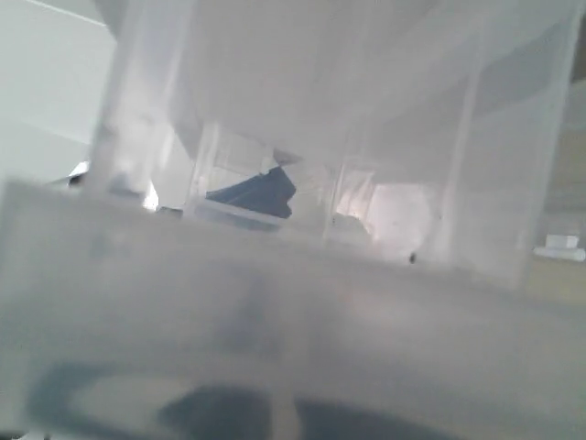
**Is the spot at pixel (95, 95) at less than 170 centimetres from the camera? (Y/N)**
Y

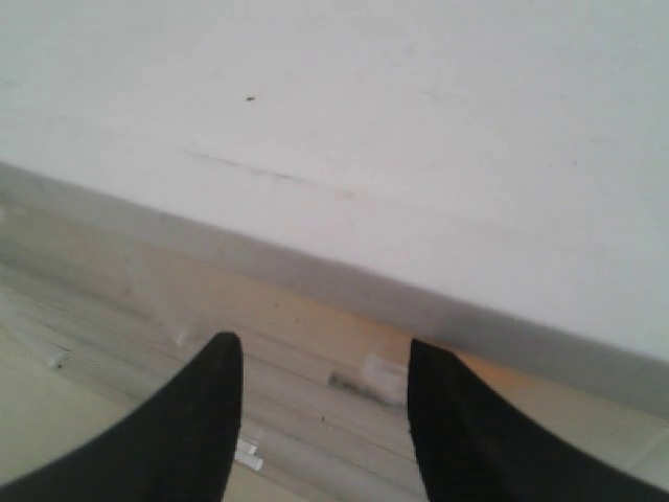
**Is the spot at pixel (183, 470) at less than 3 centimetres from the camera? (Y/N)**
N

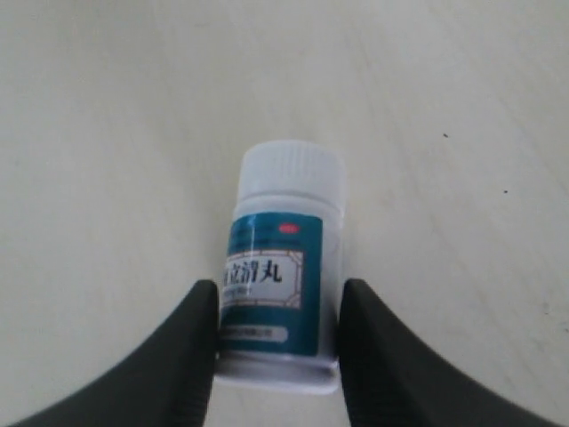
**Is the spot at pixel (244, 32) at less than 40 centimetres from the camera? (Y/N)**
Y

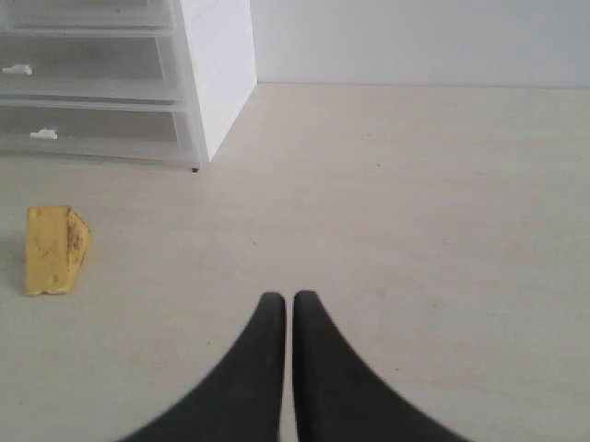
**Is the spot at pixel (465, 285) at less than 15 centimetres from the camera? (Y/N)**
N

